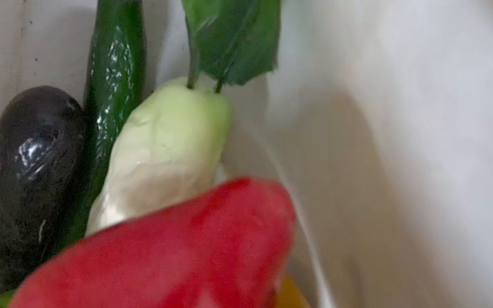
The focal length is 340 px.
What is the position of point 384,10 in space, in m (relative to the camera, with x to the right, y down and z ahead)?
(0.023, -0.024, 0.066)

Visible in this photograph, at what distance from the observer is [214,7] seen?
0.307 feet

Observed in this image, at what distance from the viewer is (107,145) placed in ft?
0.472

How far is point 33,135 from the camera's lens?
12.9 centimetres

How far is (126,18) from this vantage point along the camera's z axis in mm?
136

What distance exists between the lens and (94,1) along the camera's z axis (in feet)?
0.493

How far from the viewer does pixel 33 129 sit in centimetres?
12.9

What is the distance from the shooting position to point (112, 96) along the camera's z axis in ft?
0.467

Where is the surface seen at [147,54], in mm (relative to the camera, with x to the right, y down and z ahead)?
(-47, -44, 148)

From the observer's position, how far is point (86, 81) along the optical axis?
148 millimetres

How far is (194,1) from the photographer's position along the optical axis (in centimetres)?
9.0

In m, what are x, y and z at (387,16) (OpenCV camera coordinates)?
(0.024, -0.023, 0.065)
